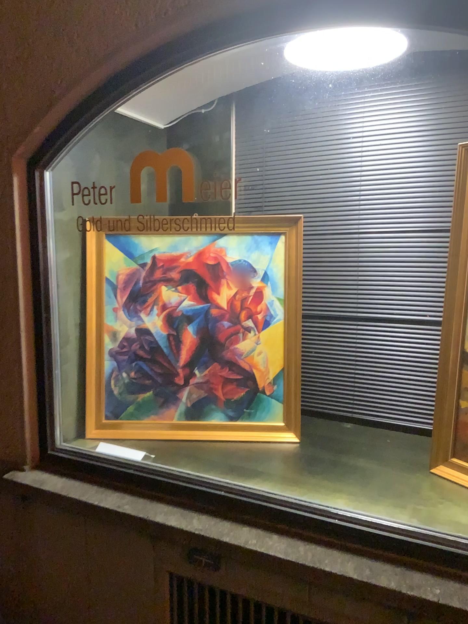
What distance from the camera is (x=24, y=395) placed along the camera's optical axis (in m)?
1.92

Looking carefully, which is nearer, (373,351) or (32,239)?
(373,351)

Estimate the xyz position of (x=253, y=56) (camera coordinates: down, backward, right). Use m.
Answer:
(-0.93, -1.95, 0.08)

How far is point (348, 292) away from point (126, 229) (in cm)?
97

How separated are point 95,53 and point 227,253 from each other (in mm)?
750

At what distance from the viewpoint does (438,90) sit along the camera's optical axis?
159 cm

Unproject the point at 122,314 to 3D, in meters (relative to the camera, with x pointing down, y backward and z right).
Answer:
(0.04, -2.16, -0.46)

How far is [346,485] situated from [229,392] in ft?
2.06

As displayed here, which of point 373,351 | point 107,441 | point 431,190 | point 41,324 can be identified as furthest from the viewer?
point 107,441

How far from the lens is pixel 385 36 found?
1793 millimetres

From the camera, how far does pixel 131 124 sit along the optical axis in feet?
7.69

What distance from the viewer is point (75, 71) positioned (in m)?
1.65

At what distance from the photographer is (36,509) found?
6.35 feet

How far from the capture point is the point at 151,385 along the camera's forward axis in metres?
2.17

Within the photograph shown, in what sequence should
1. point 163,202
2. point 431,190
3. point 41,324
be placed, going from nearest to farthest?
point 431,190, point 41,324, point 163,202

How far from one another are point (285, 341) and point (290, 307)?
0.37 feet

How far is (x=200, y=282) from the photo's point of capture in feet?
7.07

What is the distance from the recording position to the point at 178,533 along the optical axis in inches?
62.7

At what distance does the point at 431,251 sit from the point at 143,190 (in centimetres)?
121

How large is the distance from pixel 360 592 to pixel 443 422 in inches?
19.5

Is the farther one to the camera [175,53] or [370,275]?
[175,53]

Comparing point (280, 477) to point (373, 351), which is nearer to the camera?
point (373, 351)

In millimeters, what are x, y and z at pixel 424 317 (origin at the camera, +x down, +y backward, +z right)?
(30, -1318, 483)
